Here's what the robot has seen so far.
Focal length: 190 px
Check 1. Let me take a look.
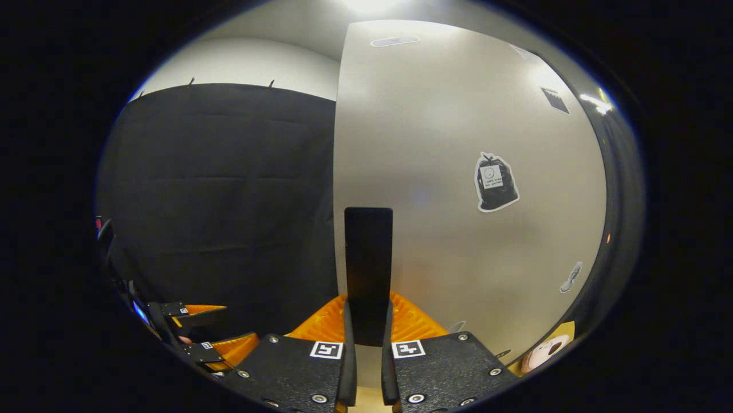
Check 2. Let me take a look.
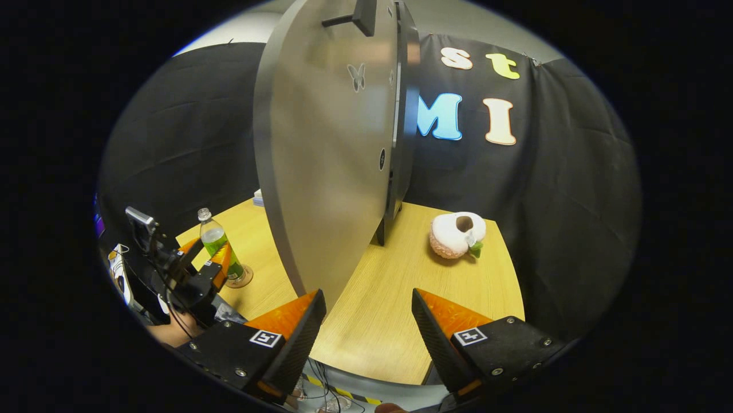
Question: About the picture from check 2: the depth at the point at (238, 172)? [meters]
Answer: Approx. 0.936 m.

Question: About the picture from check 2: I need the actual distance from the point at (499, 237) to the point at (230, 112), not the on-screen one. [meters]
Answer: Approx. 1.528 m.

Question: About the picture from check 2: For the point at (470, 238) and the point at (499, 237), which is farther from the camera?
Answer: The point at (499, 237).

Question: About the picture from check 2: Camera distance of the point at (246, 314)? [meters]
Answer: Approx. 0.271 m.

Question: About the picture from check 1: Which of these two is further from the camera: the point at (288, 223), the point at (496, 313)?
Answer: The point at (288, 223).

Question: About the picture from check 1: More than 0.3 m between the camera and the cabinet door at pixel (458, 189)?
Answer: Nope.

